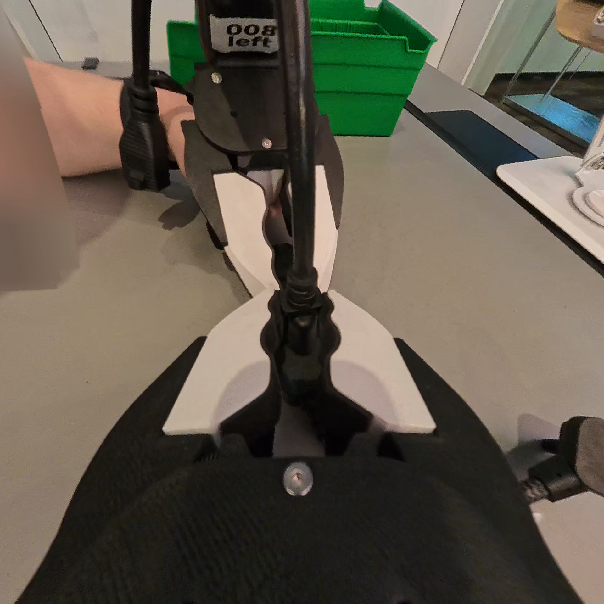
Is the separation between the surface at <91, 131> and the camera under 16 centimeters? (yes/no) No.
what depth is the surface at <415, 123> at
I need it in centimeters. Looking through the camera, the surface at <415, 123> is about 39.7 centimeters away.
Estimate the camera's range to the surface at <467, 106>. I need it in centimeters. The range from the camera to the surface at <467, 106> is 45.2 centimeters.
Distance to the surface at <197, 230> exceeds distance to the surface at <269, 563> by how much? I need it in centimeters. The front-to-back separation from the surface at <269, 563> back to the surface at <197, 230> is 19.8 centimeters.
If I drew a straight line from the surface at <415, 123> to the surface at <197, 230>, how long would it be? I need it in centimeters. The actual distance between the surface at <415, 123> and the surface at <197, 230> is close to 38.3 centimeters.
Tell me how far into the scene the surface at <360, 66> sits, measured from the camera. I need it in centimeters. The estimated depth of the surface at <360, 66> from the camera is 28.9 centimeters.
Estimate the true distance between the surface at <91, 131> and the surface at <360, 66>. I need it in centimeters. distance from the surface at <91, 131> to the surface at <360, 66> is roughly 28.6 centimeters
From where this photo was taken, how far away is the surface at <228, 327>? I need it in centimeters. The z-distance from the camera to the surface at <228, 327> is 9.8 centimeters.
